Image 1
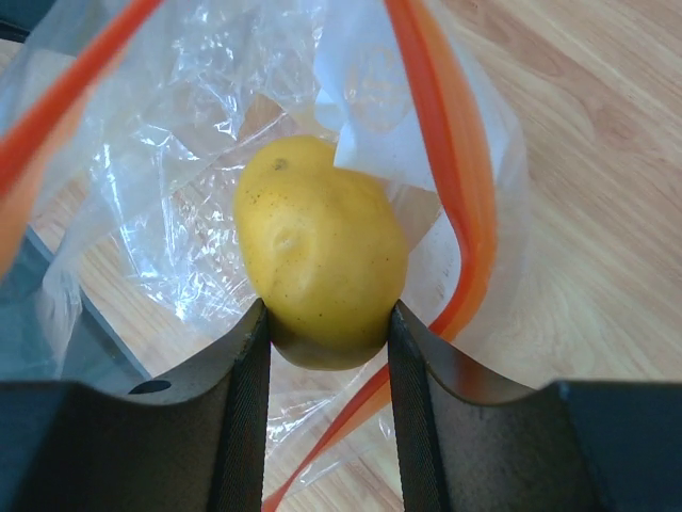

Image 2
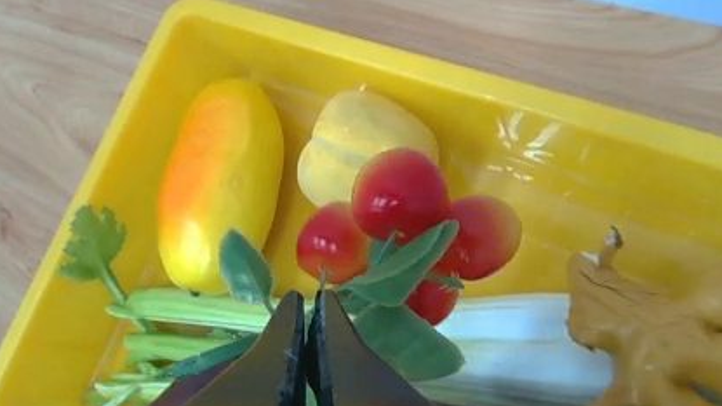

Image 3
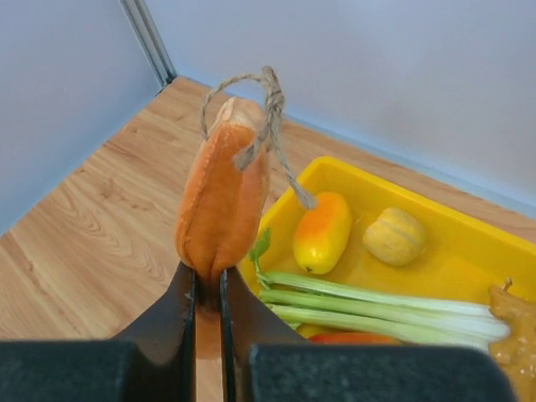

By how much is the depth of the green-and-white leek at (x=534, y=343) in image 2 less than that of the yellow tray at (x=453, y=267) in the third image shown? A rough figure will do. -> 0.20 m
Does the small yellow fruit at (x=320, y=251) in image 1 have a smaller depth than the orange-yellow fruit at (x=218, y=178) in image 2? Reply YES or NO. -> YES
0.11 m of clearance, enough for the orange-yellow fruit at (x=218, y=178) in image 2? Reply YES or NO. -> YES
